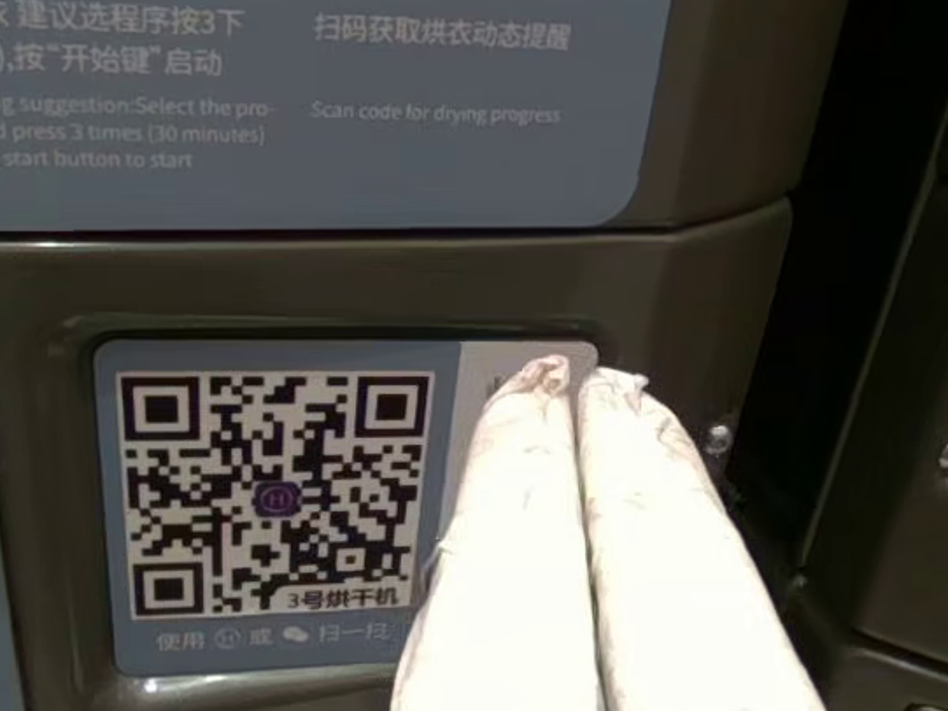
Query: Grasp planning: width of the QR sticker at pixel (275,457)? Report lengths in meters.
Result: 0.063 meters
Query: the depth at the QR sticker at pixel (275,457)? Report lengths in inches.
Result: 9.3 inches
